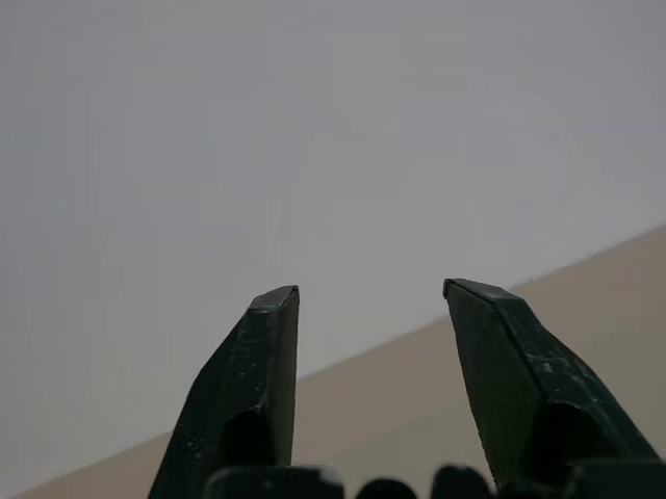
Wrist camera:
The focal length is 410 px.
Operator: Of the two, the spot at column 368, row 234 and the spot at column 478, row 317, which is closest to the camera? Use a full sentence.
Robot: The nearer to the camera, of the spot at column 368, row 234 and the spot at column 478, row 317, is the spot at column 478, row 317.
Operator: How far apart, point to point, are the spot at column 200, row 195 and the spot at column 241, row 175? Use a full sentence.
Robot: Measured in 3D, the distance from the spot at column 200, row 195 to the spot at column 241, row 175 is 54 mm.
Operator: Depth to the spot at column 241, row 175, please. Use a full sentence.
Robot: The spot at column 241, row 175 lies at roughly 481 mm from the camera.
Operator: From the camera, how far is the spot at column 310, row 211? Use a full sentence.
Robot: The estimated depth of the spot at column 310, row 211 from the camera is 504 mm.
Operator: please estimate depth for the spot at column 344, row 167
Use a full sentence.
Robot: The distance from the camera to the spot at column 344, row 167 comes out to 506 mm.
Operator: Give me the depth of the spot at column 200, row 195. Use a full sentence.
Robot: The spot at column 200, row 195 has a depth from the camera of 474 mm.
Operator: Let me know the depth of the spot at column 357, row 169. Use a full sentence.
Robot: Looking through the camera, the spot at column 357, row 169 is about 509 mm away.
